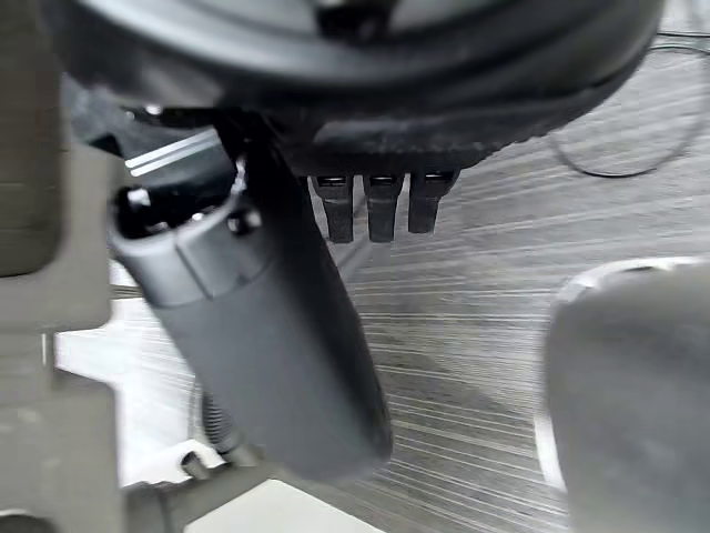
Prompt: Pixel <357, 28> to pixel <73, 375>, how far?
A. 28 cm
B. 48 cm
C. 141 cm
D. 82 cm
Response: A

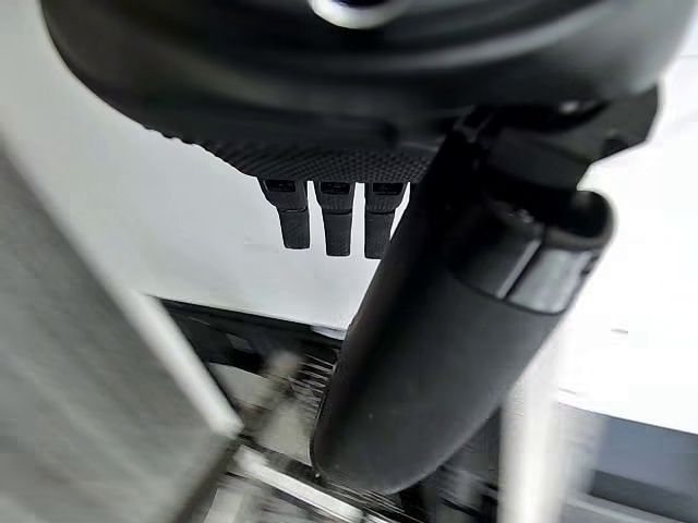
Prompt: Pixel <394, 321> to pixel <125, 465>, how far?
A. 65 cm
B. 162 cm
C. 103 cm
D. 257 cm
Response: C

